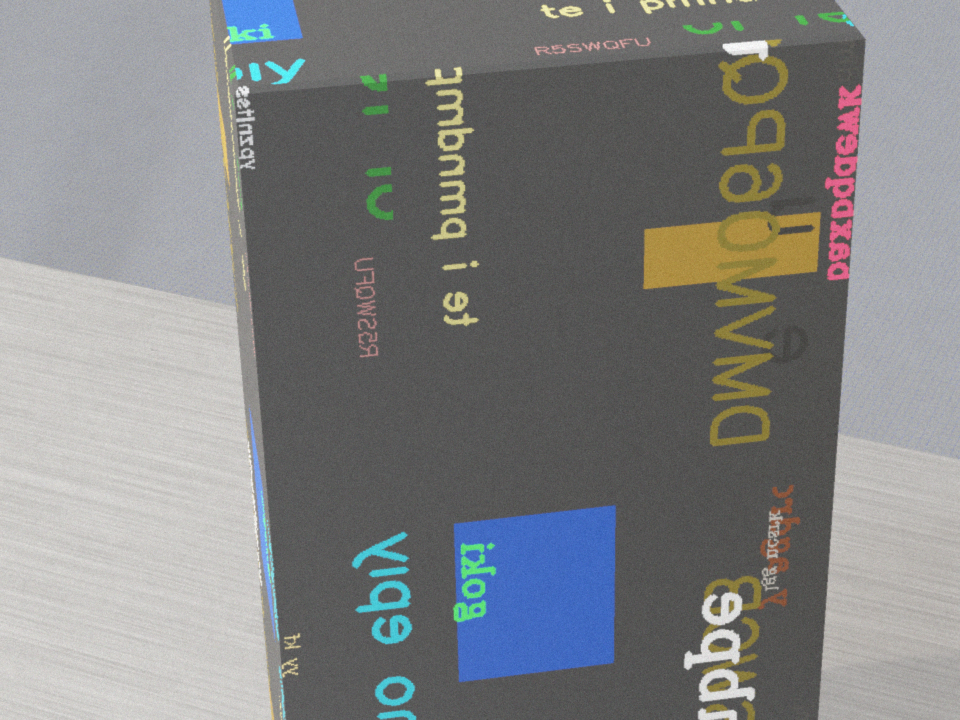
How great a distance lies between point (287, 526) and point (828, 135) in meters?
0.103

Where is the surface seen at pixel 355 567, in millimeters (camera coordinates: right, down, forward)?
(-20, 33, 365)

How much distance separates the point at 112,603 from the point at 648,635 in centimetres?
16.2

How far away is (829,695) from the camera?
18.55 inches

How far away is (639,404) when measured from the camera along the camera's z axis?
1.177ft

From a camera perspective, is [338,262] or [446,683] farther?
[446,683]

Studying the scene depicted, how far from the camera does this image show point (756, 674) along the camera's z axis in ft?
1.282

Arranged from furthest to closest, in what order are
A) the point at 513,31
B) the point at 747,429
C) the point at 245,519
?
the point at 245,519 > the point at 747,429 > the point at 513,31

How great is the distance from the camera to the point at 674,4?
1.128ft

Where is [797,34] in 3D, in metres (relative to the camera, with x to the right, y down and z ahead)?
(0.046, -0.047, 0.333)

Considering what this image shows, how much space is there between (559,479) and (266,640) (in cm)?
10.0

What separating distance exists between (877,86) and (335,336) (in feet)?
8.382

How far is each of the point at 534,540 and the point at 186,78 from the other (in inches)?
101.46

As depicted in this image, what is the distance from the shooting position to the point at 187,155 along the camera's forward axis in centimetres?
269.9

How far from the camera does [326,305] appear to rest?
13.40 inches

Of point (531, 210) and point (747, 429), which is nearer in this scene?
point (531, 210)

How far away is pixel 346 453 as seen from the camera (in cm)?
35.4

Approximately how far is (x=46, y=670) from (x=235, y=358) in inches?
5.11

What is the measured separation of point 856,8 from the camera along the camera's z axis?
3039mm

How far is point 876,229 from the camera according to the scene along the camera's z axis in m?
2.504

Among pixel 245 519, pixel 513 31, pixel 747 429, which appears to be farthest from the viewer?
pixel 245 519

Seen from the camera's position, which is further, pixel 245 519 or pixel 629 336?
pixel 245 519

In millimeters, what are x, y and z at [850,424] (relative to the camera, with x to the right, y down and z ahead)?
(349, 61, 2169)
